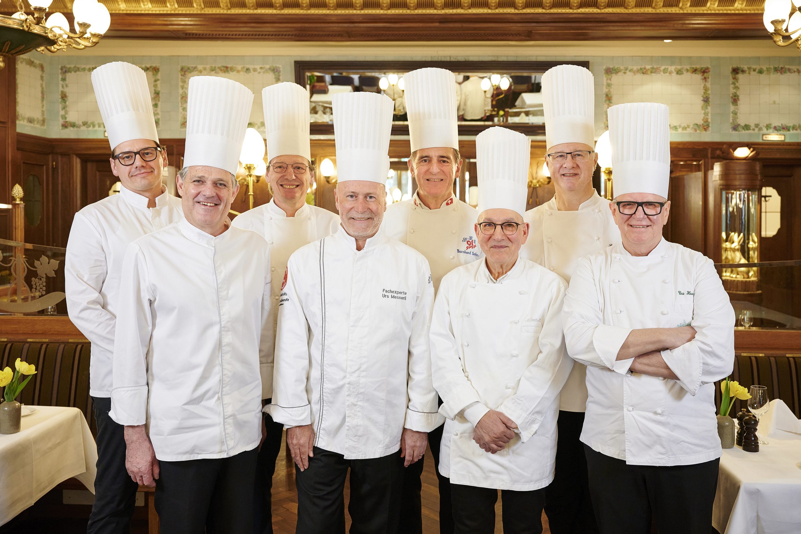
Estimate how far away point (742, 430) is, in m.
2.328
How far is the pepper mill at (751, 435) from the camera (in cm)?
226.8
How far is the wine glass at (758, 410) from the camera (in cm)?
246.3
